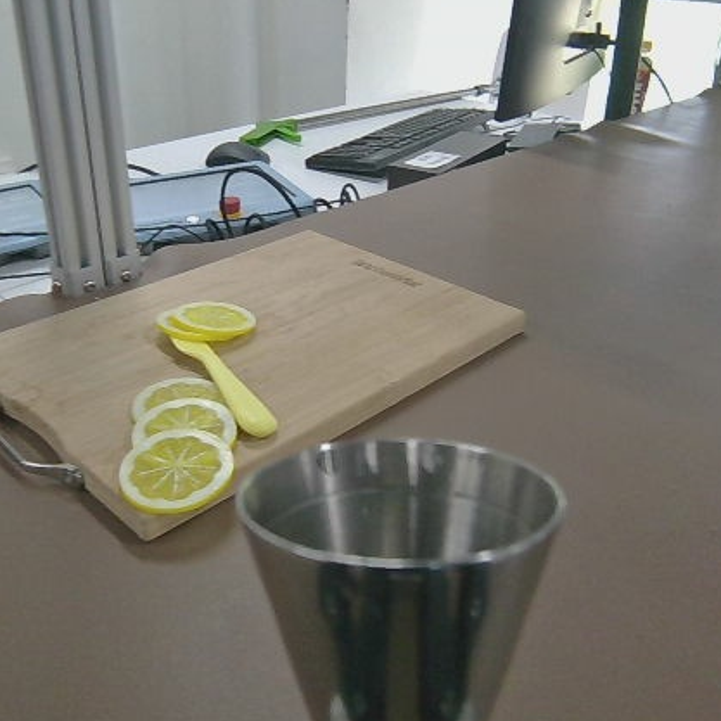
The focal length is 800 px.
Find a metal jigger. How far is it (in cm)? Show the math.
Position in the image: (412, 642)
Edge pixels: (268, 596), (531, 596)
Apparent span = 531 - 268 = 263 px
Physical span: about 4.0 cm
Distance = focal length * physical span / apparent span = 800 * 4.0 / 263 = 12.2 cm
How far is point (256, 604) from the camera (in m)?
0.369
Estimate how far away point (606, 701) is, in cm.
32.4
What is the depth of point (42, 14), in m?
0.550
